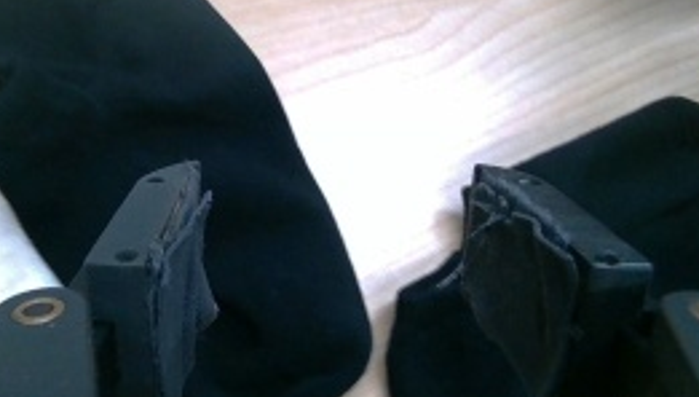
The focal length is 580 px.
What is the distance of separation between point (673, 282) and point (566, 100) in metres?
0.076

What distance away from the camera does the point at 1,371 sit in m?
0.057

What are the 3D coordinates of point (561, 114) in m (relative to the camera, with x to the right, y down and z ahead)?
(0.080, -0.032, 0.233)

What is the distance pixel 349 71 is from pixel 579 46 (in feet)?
0.348

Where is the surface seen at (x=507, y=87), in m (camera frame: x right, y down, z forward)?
(0.059, -0.042, 0.229)

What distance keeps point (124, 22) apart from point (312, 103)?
65 millimetres

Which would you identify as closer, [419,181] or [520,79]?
[419,181]

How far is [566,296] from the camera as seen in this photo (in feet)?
0.260

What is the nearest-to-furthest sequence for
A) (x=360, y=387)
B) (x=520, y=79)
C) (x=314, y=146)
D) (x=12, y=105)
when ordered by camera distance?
(x=12, y=105)
(x=360, y=387)
(x=314, y=146)
(x=520, y=79)

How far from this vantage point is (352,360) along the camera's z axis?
0.517 feet

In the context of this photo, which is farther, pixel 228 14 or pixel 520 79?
pixel 520 79

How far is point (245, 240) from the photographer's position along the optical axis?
0.159m

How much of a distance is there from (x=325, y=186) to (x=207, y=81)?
49 mm

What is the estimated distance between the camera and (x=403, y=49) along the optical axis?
0.218 meters

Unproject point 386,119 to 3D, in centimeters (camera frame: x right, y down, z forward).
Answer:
(1.2, -2.7, 20.3)

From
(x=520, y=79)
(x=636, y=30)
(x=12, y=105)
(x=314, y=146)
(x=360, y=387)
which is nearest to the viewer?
(x=12, y=105)

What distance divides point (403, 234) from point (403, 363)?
0.042m

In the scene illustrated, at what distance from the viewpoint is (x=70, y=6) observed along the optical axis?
0.168 metres

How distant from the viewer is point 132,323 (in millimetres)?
72

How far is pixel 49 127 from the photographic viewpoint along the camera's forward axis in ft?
0.471

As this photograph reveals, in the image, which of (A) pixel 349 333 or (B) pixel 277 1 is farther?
(B) pixel 277 1

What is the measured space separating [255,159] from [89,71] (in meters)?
0.056

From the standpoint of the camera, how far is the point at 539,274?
0.085 metres
